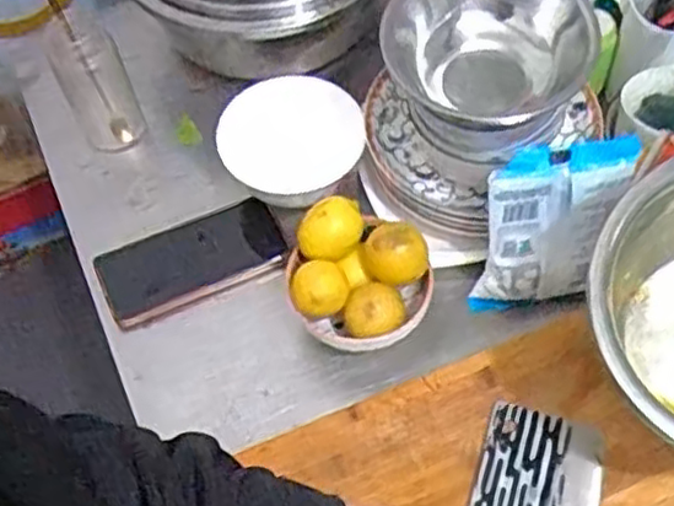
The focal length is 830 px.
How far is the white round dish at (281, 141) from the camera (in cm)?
71.2
